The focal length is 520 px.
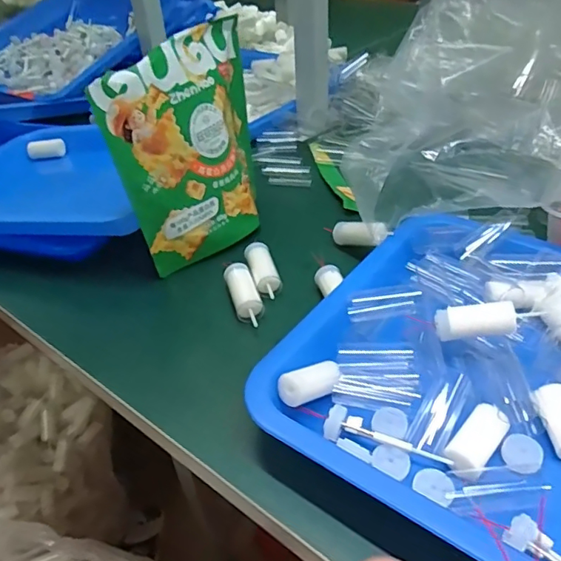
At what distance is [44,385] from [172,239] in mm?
463

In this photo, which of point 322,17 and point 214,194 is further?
point 322,17

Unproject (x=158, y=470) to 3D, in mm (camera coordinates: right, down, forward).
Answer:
(-245, 380, 1035)

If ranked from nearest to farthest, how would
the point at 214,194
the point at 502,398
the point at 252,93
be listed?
the point at 502,398
the point at 214,194
the point at 252,93

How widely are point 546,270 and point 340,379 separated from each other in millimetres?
174

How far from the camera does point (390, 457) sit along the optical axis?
287mm

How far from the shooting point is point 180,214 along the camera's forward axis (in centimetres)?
42.6

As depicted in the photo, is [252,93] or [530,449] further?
[252,93]

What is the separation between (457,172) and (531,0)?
0.348 meters

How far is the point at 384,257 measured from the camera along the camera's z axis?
0.400 meters

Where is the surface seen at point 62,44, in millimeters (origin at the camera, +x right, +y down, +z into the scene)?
(-334, -361, 792)

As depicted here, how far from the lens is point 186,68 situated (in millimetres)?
405

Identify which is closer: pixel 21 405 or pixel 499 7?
pixel 499 7

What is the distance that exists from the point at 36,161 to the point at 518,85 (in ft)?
1.876

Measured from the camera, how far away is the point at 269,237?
481 millimetres

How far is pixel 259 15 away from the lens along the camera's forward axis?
103.5 centimetres

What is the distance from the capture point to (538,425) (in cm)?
29.7

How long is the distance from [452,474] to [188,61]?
1.142ft

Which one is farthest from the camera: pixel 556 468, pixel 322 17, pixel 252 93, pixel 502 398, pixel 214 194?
pixel 252 93

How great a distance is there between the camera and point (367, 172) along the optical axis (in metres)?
0.436

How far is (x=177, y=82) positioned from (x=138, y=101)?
40 mm

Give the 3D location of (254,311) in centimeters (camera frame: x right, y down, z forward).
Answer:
(-2.0, 2.3, 39.3)

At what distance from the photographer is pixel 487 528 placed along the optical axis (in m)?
0.252
